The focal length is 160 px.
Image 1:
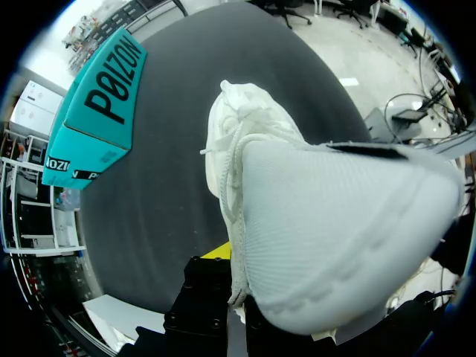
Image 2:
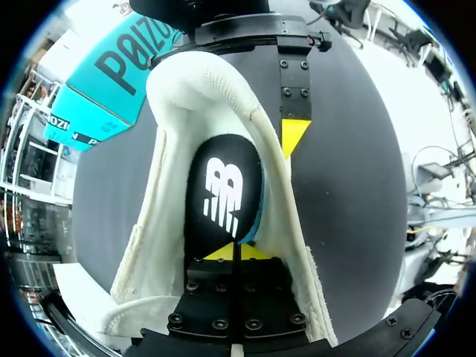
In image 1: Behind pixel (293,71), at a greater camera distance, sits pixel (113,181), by 2.0 in.
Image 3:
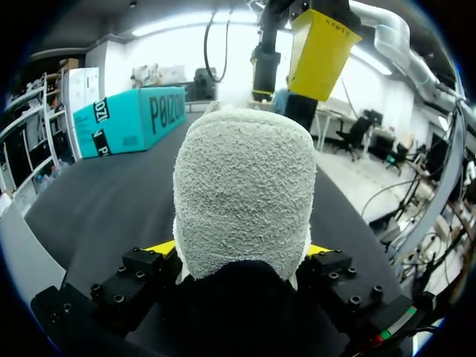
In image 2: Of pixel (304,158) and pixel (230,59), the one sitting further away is pixel (230,59).
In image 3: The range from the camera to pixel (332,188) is 9.2 in.
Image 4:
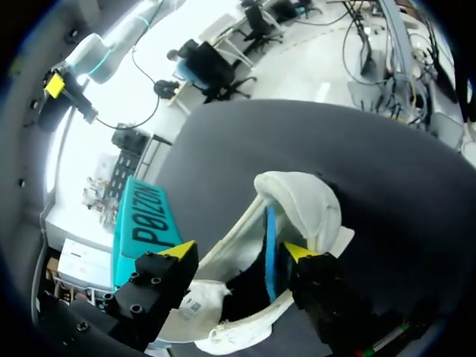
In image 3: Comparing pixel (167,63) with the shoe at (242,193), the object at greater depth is pixel (167,63).
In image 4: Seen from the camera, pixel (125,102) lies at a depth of 81.1 in.
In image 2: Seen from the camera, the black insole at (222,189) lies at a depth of 5.1 in.
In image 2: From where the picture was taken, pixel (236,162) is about 5.1 in away.
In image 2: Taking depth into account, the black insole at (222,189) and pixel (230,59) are 8.2 in apart.
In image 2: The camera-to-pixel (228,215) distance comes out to 5.0 in.
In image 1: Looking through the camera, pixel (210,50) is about 9.7 in away.
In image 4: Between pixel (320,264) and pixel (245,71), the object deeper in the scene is pixel (245,71).
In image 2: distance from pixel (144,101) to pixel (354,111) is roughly 12.9 in
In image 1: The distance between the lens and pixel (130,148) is 9.7 in.
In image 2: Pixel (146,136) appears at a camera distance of 7.7 in.
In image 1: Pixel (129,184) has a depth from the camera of 9.4 in.
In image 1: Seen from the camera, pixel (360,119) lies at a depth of 6.7 in.
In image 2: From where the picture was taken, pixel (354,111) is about 5.3 in away.
